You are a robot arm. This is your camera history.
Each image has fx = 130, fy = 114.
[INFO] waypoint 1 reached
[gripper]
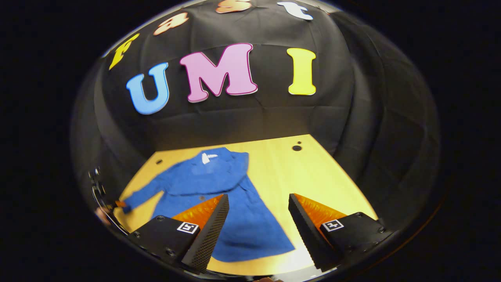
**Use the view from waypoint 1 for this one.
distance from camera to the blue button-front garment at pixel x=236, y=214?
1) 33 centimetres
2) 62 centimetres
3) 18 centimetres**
1

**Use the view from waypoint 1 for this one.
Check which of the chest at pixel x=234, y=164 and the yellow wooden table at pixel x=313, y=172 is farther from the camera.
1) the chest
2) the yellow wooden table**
1

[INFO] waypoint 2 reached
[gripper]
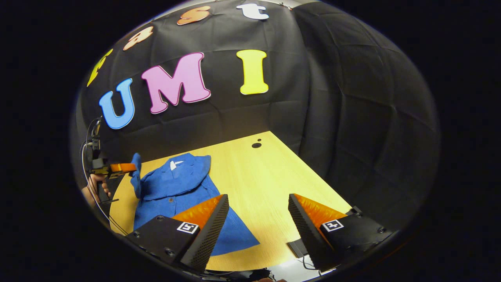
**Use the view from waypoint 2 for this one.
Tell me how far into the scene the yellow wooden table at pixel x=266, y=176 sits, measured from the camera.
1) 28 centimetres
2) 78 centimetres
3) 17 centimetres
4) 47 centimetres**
4

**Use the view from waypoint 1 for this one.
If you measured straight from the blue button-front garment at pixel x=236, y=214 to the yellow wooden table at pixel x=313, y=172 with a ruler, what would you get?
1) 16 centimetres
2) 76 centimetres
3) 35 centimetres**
3

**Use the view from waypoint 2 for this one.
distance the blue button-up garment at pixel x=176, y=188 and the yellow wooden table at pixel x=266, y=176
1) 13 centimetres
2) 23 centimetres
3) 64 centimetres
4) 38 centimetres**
4

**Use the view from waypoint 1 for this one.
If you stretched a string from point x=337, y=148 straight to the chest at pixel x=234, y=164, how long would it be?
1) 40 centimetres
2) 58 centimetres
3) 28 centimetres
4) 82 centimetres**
4

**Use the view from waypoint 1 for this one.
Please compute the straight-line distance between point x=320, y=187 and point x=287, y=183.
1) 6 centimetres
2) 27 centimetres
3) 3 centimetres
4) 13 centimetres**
4

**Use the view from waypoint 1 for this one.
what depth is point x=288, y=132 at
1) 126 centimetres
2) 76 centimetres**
2

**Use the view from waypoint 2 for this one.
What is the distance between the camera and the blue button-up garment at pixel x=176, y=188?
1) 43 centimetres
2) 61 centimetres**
1

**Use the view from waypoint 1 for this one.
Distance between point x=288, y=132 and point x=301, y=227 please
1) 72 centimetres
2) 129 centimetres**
1

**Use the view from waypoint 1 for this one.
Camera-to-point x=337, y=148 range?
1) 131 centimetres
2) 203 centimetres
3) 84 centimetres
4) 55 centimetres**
3

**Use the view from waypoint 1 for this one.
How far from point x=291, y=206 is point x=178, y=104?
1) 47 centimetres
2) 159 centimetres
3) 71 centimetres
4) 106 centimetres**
3

